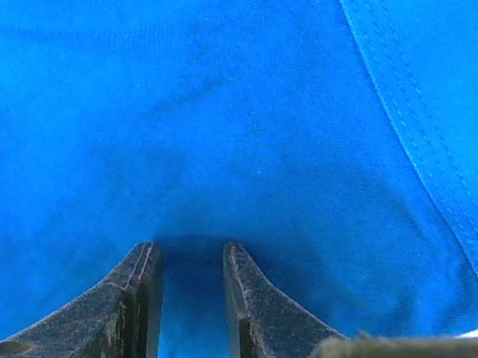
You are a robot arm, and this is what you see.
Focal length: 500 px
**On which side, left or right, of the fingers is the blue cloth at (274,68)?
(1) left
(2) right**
2

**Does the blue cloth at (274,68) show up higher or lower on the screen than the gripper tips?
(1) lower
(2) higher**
2

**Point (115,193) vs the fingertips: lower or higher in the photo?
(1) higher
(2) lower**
1

